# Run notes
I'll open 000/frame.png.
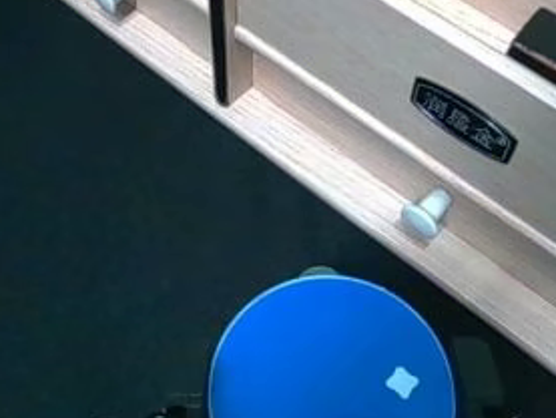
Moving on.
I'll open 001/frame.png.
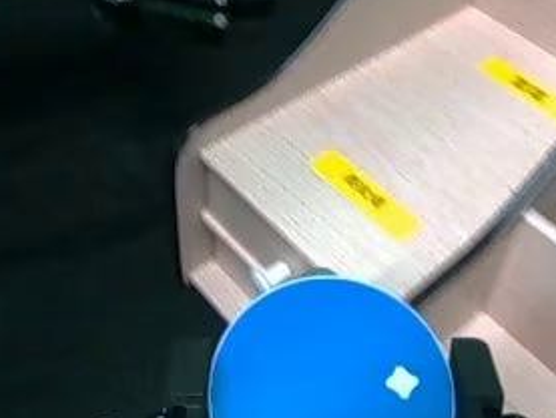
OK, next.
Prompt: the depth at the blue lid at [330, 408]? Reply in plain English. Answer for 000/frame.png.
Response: Approximately 17.4 cm.

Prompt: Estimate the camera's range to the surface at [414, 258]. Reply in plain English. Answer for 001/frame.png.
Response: It's about 28.8 cm away.

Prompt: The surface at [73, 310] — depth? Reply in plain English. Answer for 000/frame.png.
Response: That's 24.2 cm.

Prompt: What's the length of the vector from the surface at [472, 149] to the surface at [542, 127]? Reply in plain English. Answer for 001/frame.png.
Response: Estimated: 3.7 cm.

